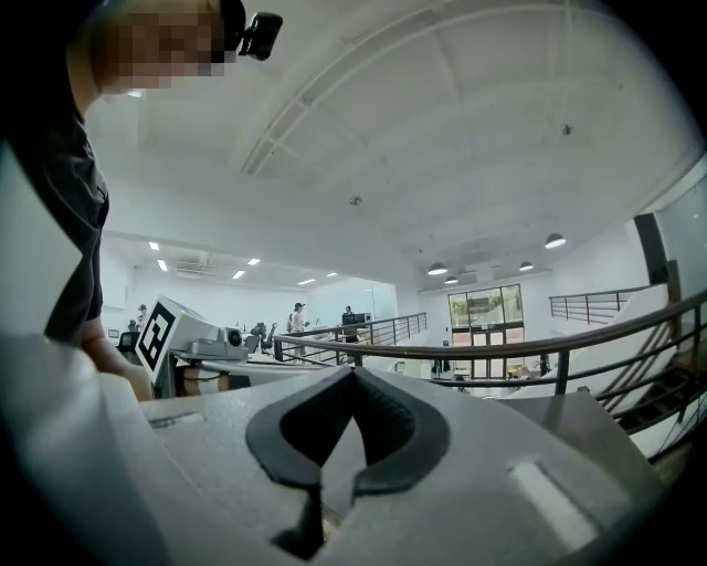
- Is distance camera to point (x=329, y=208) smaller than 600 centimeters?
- Yes
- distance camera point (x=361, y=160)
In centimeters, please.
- The camera is 231.9 centimeters from point (x=361, y=160).
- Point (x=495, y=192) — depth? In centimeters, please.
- It's 282.7 centimeters away.
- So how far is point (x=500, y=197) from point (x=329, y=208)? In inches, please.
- Looks like 156.6 inches.
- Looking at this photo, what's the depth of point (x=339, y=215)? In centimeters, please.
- I'd say 341.3 centimeters.
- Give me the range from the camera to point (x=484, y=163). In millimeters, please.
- The camera is 2166 millimeters from point (x=484, y=163).
